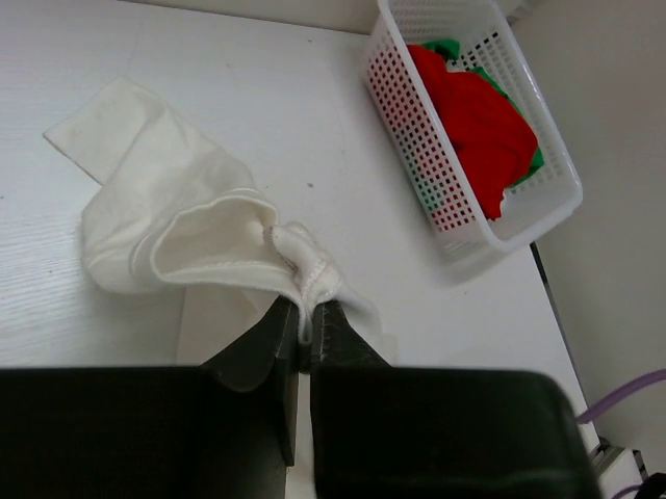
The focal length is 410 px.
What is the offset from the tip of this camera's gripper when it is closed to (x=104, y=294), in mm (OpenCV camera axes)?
(-178, 18, 188)

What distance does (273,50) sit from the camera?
49.2cm

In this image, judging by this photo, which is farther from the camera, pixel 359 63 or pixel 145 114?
pixel 359 63

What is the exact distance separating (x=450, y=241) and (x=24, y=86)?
0.475 m

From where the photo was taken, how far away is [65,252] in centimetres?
33.0

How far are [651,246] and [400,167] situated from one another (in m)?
0.396

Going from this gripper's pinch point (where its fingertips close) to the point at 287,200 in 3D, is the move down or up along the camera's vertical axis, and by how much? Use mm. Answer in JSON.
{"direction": "up", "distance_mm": 76}

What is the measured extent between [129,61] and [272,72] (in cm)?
15.8

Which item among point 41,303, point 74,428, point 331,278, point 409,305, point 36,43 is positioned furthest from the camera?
point 409,305

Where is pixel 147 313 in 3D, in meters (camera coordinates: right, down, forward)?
(-0.153, 0.052, 0.350)

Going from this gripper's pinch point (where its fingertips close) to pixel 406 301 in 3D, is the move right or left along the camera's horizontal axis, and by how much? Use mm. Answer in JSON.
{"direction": "right", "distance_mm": 106}

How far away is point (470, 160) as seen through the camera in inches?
20.18

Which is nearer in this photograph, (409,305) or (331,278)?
(331,278)

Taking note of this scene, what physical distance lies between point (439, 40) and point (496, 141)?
7.79 inches

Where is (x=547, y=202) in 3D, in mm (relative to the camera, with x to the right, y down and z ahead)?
(325, -75, 592)

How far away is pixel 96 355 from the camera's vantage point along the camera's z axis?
12.74 inches

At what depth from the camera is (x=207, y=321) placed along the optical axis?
37.3 centimetres

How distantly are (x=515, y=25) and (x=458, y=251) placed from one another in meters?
0.422

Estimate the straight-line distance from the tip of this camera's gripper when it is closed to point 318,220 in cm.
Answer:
32.2

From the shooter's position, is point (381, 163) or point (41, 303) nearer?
point (41, 303)

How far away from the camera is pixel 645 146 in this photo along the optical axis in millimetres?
576

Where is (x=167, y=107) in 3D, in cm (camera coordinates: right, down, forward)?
(-15.4, -14.2, 39.4)

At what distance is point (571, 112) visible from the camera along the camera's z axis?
647mm

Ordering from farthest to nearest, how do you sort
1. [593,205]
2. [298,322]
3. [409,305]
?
[593,205], [409,305], [298,322]

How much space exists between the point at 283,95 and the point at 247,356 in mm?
452

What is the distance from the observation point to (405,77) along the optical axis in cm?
47.7

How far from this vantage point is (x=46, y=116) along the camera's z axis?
0.346 metres
